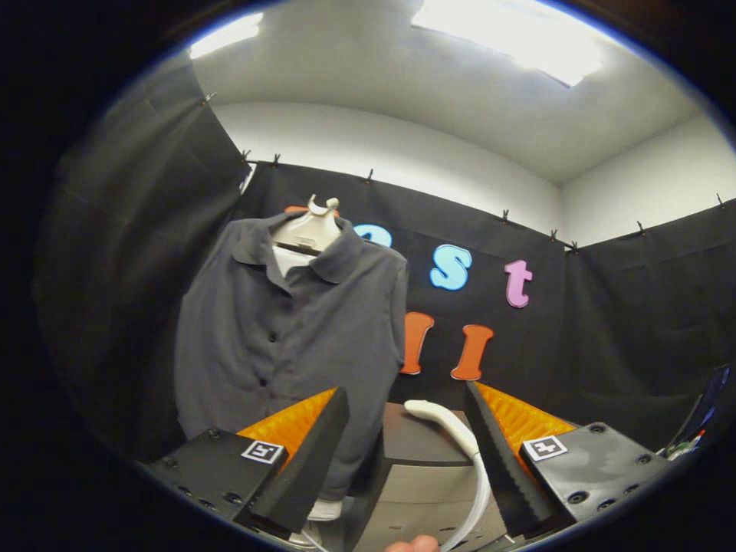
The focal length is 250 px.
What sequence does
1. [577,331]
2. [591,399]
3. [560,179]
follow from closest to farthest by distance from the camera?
[591,399]
[577,331]
[560,179]

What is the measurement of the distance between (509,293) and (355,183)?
112.5 cm

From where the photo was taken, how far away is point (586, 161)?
1.659 metres

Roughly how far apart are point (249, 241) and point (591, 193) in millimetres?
2945

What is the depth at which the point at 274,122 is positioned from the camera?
2194mm

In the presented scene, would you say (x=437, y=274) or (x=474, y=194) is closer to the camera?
(x=437, y=274)

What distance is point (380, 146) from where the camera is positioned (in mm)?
2160

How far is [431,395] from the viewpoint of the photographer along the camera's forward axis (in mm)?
1041

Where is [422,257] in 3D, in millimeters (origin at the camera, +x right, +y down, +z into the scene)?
(270, -104, 1226)

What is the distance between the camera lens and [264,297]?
43.9 centimetres

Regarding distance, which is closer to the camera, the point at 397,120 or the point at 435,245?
the point at 435,245

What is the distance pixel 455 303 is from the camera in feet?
3.805

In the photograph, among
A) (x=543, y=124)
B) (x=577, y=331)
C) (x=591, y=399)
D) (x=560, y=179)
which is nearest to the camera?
(x=591, y=399)

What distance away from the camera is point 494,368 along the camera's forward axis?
42.44 inches

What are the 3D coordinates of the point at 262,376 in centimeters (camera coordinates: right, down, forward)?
(-19.8, 20.0, 39.2)

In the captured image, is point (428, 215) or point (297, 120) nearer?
point (428, 215)

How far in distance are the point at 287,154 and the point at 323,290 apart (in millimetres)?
2208

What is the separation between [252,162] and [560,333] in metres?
2.353

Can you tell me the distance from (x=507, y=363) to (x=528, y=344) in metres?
0.177

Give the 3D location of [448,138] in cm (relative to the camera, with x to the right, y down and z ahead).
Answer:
(82.3, -178.9, 231.0)

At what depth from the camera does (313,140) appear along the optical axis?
6.959 ft

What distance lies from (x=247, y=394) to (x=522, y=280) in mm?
1390

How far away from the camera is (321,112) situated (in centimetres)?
227.3
